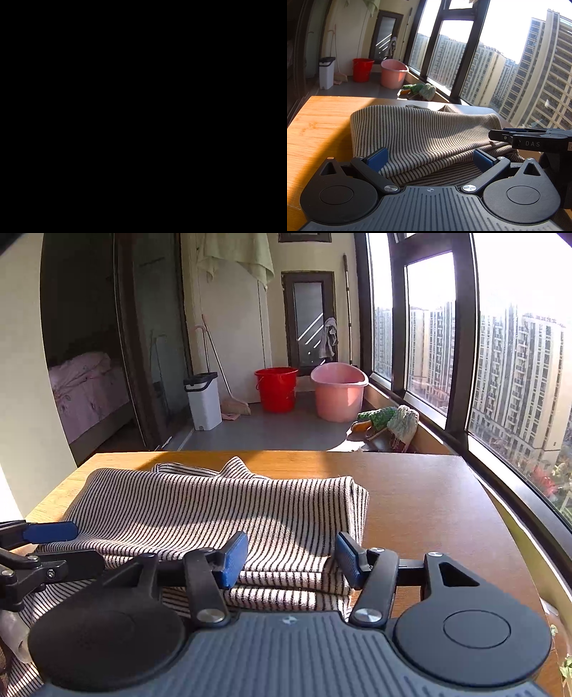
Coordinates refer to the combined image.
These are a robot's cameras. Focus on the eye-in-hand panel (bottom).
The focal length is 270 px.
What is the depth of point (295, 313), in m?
1.950
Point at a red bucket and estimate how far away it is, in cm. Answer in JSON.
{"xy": [276, 388], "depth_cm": 193.0}
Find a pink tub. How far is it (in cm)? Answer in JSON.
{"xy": [337, 392], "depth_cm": 170.6}
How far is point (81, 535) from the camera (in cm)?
19.0
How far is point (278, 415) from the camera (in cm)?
204.9
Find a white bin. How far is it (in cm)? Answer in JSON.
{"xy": [204, 401], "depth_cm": 171.9}
